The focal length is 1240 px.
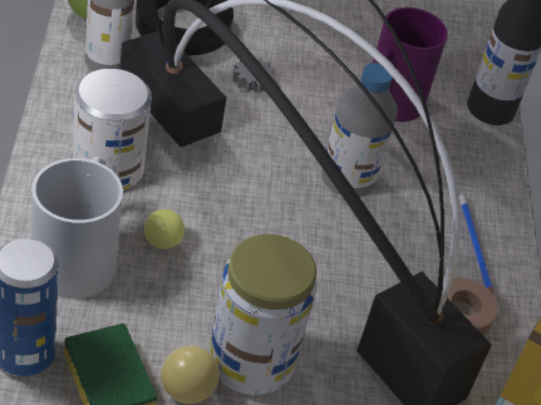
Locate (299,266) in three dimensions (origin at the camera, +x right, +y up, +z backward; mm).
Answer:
(25, -55, -1073)

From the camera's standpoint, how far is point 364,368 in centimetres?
118.5

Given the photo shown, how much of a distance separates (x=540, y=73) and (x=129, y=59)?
1736 millimetres

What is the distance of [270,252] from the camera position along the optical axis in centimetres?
107.9

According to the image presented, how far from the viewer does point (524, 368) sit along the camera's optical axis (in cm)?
105.3

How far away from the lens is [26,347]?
42.92 inches

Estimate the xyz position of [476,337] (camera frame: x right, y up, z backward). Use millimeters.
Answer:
(186, -123, -1113)

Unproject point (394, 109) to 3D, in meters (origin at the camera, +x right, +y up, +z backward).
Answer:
(0.128, 0.096, -1.277)

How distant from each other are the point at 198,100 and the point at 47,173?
22.6cm

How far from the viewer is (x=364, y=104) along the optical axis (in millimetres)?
1258

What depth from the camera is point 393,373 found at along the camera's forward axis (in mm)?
1155

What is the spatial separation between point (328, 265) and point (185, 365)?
9.07 inches

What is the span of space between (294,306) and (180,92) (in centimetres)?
35.6

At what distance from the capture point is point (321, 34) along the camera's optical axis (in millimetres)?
1522

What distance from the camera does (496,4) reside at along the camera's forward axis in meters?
1.622

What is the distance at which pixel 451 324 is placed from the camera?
3.673 ft
